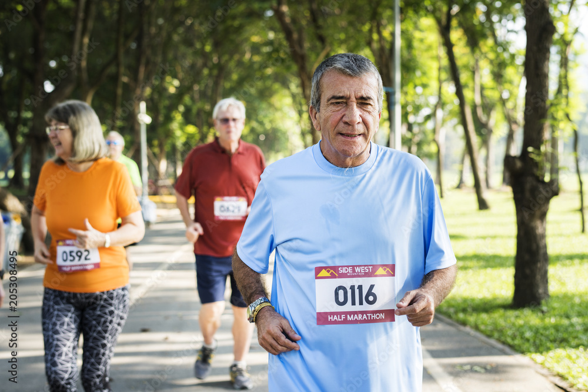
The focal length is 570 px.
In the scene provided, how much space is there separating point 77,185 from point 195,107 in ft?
95.0

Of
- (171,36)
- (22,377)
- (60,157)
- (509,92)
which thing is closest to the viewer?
(60,157)

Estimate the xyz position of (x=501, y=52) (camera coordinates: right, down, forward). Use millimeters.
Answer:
(6120, -4236, 16750)

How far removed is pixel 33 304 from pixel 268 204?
7.07 metres

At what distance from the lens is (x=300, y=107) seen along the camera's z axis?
39.3m

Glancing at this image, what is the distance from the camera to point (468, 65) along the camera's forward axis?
1236 inches

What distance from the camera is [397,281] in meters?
2.21

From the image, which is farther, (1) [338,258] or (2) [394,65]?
(2) [394,65]

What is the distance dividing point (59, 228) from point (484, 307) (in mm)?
5925

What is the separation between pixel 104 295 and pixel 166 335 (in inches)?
121

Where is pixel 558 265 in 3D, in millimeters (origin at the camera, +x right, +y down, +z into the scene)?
(5023, 1327, 10758)

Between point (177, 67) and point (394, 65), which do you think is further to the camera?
point (177, 67)

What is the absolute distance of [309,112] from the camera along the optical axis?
2.47 m

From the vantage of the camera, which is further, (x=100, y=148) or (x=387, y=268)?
(x=100, y=148)

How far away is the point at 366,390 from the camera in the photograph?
6.94ft

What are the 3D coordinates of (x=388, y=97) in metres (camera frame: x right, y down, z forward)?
(3.21, -3.34, 19.28)

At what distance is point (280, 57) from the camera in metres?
15.6

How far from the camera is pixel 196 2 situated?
2078cm

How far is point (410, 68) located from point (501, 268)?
9.41 meters

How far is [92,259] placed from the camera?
360 cm

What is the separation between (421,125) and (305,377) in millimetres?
20885

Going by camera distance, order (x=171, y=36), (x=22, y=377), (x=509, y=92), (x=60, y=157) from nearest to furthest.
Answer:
1. (x=60, y=157)
2. (x=22, y=377)
3. (x=171, y=36)
4. (x=509, y=92)

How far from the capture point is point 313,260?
2.21 metres
